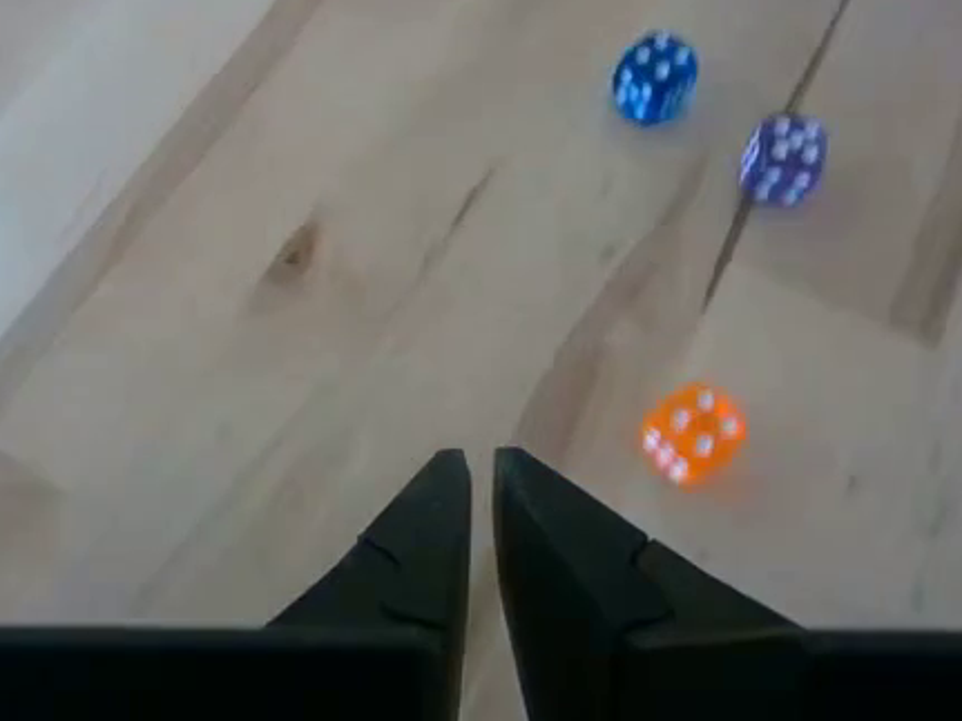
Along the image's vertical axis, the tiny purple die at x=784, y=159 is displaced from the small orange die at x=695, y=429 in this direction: up.
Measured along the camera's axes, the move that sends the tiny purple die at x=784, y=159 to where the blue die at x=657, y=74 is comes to 2 cm to the left, 2 cm up and 1 cm forward.
